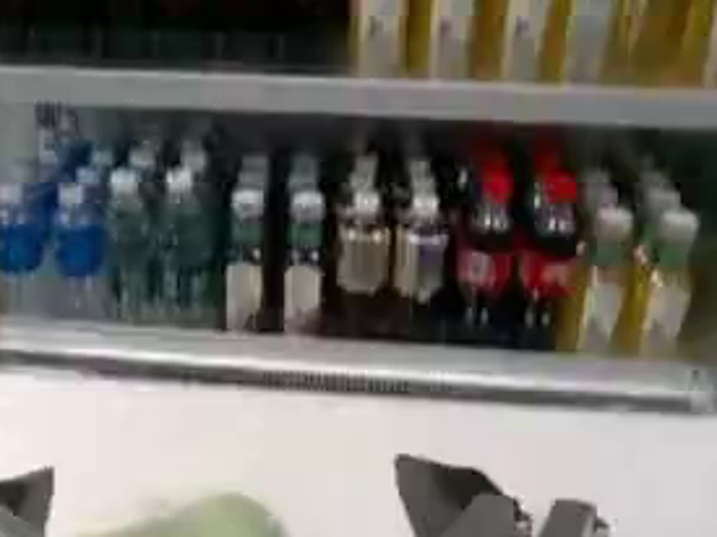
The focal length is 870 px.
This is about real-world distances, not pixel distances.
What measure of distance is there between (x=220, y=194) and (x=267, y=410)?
837 mm

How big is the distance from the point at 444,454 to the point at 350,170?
2.976ft

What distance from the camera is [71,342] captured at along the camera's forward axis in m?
1.083

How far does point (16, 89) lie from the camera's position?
964 mm

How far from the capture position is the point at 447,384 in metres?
1.070

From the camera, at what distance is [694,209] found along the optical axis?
3.760 feet

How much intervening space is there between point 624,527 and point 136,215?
0.867 meters

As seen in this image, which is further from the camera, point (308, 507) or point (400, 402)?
point (400, 402)

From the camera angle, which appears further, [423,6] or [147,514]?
[423,6]

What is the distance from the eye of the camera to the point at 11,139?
1193 mm

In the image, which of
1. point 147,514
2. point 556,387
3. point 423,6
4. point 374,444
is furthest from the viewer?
point 556,387

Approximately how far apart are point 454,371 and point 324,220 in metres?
0.245

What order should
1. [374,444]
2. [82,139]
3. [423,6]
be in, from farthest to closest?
[82,139] > [423,6] > [374,444]

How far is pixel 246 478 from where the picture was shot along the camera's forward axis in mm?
260

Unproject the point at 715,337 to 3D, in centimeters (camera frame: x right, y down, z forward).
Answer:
(41.8, 8.4, 110.9)

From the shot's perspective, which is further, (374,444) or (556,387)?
(556,387)

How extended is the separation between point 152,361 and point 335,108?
0.385 meters

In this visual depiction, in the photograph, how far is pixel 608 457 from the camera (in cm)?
28.9

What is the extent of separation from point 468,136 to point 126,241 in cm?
47.7

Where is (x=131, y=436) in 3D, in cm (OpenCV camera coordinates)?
(-7.4, 5.5, 27.3)

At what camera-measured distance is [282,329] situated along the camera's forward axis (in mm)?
1130

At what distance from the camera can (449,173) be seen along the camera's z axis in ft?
3.834

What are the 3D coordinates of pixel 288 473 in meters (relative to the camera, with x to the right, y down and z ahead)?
(-0.022, 0.063, 0.264)
